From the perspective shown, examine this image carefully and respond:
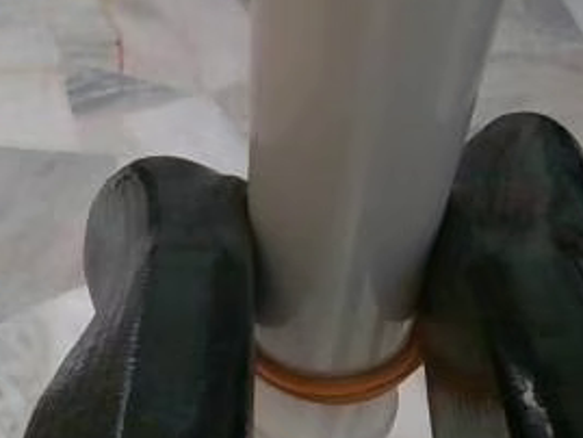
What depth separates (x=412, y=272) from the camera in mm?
94

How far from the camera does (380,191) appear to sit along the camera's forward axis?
0.082 meters

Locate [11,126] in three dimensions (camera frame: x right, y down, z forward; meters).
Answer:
(-0.378, -0.125, 1.177)

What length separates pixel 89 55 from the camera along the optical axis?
129.3 centimetres

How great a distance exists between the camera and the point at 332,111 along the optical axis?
7.5 cm

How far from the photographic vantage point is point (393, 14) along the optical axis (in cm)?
6.6

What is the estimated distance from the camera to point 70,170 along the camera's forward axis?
3.723 ft

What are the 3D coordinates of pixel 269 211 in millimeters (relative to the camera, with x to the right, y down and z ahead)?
(-2, -1, 87)

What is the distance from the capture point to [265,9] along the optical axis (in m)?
0.072

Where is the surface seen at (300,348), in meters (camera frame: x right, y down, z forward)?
(0.001, 0.014, 0.100)

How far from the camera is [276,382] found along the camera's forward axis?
10.4 centimetres

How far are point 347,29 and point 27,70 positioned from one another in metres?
1.268

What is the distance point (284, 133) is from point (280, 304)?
23 millimetres

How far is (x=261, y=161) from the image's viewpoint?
0.278ft

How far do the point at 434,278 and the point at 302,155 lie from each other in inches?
0.88
